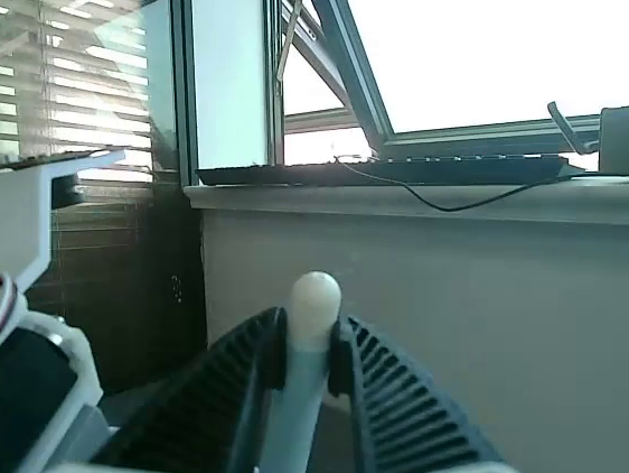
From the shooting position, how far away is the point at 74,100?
58.2 cm

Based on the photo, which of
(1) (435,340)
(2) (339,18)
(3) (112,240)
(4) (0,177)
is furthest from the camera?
(2) (339,18)

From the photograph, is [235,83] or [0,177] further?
[235,83]

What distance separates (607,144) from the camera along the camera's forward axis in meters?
0.38

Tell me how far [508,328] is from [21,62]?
0.56 metres

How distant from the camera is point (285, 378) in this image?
12.5 centimetres

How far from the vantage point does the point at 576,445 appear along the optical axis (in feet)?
1.39

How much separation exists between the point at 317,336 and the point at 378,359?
0.74 inches

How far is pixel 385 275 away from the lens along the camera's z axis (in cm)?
52.6

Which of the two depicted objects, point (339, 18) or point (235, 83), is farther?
point (339, 18)

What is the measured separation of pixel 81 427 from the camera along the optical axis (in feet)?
0.49

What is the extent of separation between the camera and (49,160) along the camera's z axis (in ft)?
0.51

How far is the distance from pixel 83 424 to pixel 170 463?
8.6 centimetres

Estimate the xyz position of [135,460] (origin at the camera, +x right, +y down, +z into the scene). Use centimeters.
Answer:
(-2.7, 3.4, 8.0)

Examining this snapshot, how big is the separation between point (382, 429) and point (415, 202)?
14.68 inches

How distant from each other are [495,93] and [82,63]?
1.881 ft

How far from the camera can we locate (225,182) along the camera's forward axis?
61.3 centimetres

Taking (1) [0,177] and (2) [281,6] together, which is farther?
(2) [281,6]

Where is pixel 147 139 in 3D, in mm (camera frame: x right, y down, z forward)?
(-208, -121, 638)

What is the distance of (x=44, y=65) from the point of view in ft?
1.83

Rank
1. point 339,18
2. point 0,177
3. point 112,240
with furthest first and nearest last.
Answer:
1. point 339,18
2. point 112,240
3. point 0,177

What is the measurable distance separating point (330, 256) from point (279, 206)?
0.08m

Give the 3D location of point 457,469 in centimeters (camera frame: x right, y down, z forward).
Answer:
(2.2, 3.6, 7.8)
